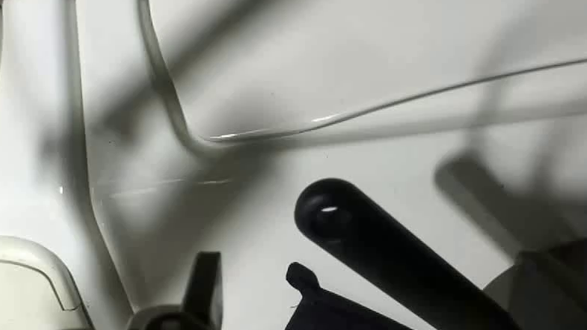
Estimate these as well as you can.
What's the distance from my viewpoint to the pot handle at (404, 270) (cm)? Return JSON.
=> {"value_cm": 22.4}
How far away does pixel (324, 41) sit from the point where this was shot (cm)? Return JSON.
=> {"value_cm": 34.1}
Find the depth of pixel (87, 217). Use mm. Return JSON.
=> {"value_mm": 401}
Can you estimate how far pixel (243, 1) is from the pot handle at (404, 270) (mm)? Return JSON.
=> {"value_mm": 206}
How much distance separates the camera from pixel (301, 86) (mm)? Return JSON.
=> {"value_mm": 351}
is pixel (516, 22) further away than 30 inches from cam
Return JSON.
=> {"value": false}
